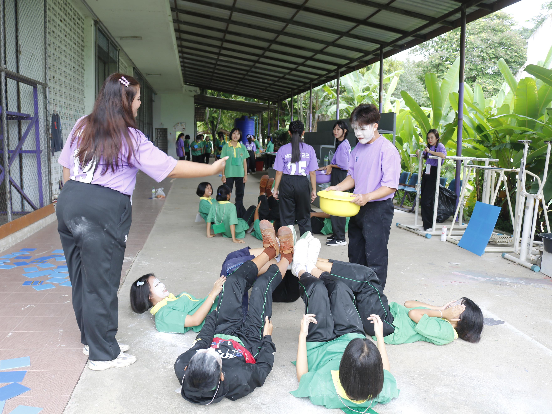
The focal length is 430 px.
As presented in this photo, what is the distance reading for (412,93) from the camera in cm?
3294

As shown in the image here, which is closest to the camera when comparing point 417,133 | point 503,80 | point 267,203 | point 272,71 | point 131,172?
point 131,172

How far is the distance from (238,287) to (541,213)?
5803 mm

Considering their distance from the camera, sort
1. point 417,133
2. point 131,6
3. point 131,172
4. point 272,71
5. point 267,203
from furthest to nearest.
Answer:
1. point 272,71
2. point 417,133
3. point 131,6
4. point 267,203
5. point 131,172

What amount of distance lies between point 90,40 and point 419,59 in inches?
1311

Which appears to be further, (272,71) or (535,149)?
(272,71)

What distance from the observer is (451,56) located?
1142 inches

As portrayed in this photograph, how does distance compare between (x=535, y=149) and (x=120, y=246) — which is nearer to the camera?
(x=120, y=246)

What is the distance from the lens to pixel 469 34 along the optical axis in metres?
29.1

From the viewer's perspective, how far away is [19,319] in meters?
3.36

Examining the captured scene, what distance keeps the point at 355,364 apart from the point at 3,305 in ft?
10.1

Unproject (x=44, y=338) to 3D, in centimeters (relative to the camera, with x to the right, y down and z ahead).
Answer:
(-168, 95, 307)

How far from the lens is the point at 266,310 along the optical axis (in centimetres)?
300

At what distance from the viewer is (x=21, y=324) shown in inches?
128

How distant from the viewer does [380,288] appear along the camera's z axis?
347 cm

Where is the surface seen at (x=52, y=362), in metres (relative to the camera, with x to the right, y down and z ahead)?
(-1.46, 1.01, 2.76)

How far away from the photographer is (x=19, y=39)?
648 cm

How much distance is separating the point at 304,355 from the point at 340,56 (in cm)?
1059

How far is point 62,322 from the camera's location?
334 cm

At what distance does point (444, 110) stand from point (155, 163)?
8.65 m

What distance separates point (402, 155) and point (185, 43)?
8.24 m

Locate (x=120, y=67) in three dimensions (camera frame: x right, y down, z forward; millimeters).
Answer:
(-4718, -4225, 12930)

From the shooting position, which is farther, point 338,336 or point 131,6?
point 131,6
